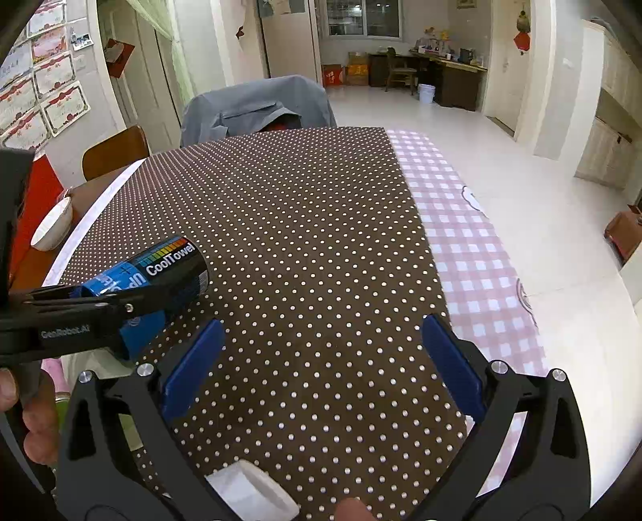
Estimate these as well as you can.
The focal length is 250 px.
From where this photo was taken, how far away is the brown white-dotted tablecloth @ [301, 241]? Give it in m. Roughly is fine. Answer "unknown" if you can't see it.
0.26 m
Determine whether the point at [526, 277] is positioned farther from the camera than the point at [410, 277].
Yes
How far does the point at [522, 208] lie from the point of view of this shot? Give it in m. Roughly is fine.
1.35 m
